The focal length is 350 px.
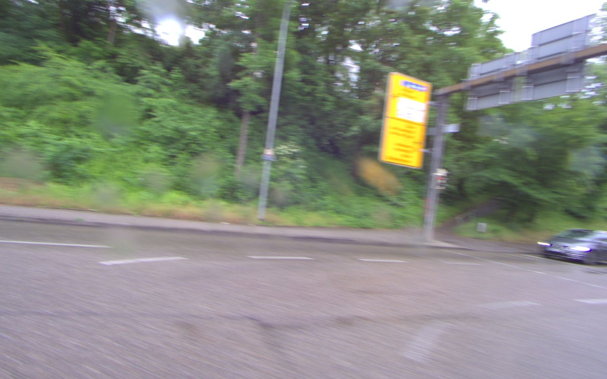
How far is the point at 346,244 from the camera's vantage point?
40.0 ft

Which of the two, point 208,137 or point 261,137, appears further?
point 261,137

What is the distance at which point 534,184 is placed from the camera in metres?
21.6

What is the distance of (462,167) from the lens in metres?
24.9

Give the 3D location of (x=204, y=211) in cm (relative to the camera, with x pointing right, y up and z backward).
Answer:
(-356, -77, -1245)

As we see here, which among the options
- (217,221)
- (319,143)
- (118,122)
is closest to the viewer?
(217,221)

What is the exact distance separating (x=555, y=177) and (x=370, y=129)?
43.9 ft

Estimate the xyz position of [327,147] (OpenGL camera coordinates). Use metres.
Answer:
(1.58, 2.64, -23.07)

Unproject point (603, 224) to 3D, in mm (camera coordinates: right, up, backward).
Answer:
(27680, -3159, -32960)

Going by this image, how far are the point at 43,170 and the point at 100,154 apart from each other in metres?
2.18

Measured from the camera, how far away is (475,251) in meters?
14.9

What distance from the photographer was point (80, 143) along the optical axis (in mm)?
14148

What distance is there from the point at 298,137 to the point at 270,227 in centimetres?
751

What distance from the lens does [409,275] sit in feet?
24.9

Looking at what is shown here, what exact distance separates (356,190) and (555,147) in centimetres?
1275

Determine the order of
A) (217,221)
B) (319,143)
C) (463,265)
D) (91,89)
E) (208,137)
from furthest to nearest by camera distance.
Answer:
1. (319,143)
2. (208,137)
3. (91,89)
4. (217,221)
5. (463,265)

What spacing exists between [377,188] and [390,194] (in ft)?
2.95

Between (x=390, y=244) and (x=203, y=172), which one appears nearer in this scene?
(x=390, y=244)

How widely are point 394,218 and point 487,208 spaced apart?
40.9ft

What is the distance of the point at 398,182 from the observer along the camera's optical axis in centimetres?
2347

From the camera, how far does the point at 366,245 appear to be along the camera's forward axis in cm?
1256

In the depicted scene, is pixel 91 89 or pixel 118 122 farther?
pixel 118 122

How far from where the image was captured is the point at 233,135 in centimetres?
2175
